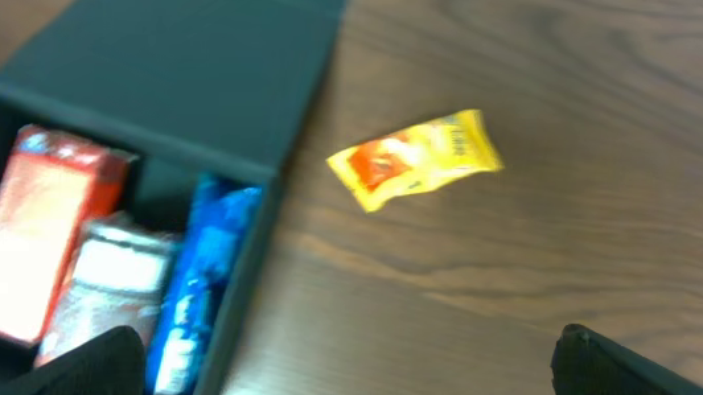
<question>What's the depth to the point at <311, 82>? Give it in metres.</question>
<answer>0.331 metres</answer>
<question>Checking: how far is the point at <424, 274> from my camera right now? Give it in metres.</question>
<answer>0.360 metres</answer>
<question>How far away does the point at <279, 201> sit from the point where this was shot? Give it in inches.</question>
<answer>14.0 inches</answer>
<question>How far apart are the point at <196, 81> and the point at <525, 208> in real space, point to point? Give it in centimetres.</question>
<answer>28.7 centimetres</answer>
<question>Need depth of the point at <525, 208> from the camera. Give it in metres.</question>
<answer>0.373 metres</answer>
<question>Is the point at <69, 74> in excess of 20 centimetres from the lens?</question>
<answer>Yes</answer>
